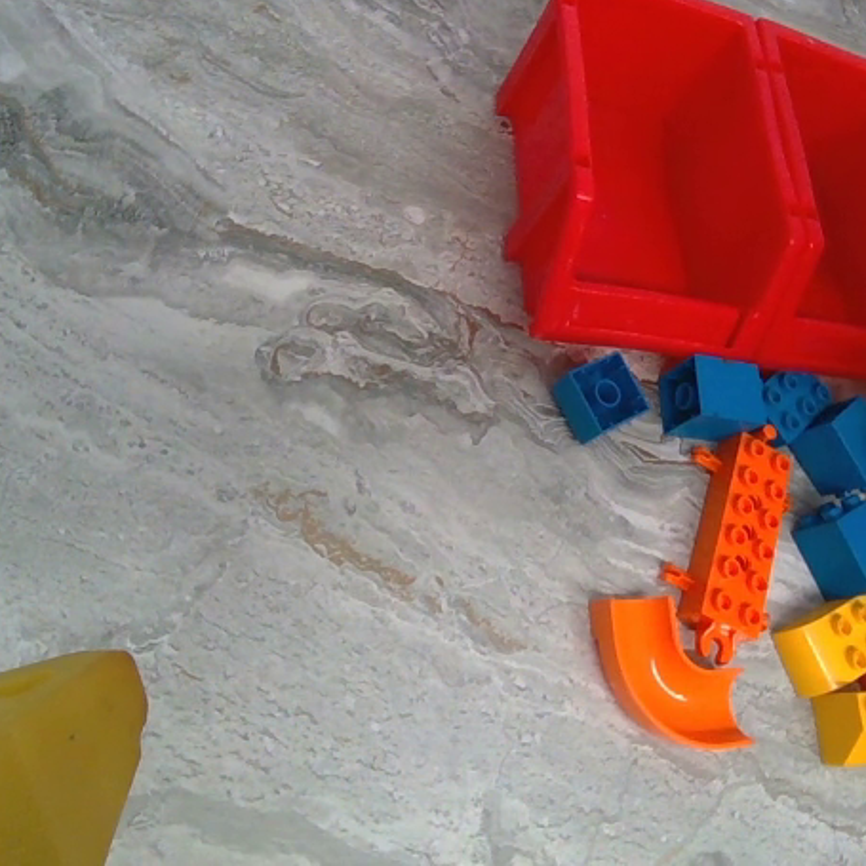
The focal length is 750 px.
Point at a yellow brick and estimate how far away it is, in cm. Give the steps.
Pixel: (828, 648)
Endpoints: (818, 610), (851, 682)
Size in the image = √((851 − 818)² + (682 − 610)²) = 79 px
Real size ≈ 3.5 cm
Distance from the camera = focal length × real size / size in the image = 750 × 3.5 / 79 = 33.2 cm
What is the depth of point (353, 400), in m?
0.316
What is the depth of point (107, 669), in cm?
8.7
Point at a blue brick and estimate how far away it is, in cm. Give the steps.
Pixel: (600, 394)
Endpoints: (564, 414), (634, 378)
Size in the image = √((634 − 564)² + (414 − 378)²) = 79 px
Real size ≈ 3.7 cm
Distance from the camera = focal length × real size / size in the image = 750 × 3.7 / 79 = 35.1 cm
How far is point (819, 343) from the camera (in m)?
0.380
